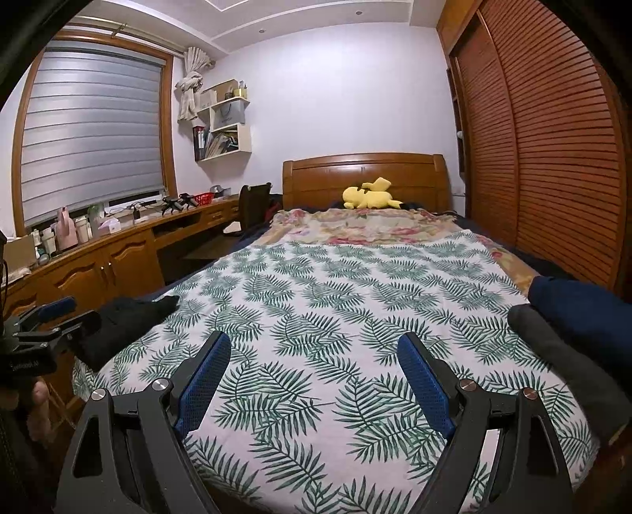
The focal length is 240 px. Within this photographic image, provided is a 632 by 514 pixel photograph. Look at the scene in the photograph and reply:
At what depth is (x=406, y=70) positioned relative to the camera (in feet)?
5.146

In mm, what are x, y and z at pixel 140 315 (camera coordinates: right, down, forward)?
(-443, 133, 519)

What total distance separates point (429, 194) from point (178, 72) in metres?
2.519

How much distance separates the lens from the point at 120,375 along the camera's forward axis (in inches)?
13.46

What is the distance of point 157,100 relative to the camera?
4.669ft

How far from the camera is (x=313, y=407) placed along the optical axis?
0.288 m

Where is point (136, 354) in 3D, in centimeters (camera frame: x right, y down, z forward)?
(-38.1, 19.6, 41.1)

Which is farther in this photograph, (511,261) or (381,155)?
(381,155)

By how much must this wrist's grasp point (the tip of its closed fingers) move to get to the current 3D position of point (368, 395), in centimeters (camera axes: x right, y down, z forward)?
(7.8, 14.3, 16.8)

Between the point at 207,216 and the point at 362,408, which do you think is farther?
the point at 207,216

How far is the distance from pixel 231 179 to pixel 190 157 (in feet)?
1.597

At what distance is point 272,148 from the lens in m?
2.081

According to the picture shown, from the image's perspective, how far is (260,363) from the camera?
15.18 inches

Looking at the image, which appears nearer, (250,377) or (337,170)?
(250,377)

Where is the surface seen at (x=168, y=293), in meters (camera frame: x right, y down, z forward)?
(-0.493, 0.099, 0.745)

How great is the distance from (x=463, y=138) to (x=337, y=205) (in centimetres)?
112.3

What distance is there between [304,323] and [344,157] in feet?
5.814

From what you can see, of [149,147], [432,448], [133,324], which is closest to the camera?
[432,448]

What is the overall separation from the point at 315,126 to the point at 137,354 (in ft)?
6.999

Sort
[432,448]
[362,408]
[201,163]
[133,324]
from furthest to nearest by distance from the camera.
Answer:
1. [201,163]
2. [133,324]
3. [362,408]
4. [432,448]

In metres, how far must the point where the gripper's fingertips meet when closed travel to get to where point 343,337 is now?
0.345

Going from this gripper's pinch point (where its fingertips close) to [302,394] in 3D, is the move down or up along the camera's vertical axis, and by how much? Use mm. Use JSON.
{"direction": "down", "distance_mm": 146}

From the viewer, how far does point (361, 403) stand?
0.285m

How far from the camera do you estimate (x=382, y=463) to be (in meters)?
0.192

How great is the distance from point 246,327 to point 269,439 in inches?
11.34

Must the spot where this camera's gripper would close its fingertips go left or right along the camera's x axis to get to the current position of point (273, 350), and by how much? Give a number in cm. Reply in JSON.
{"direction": "left", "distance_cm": 6.9}

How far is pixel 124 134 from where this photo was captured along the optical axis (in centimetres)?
120.4
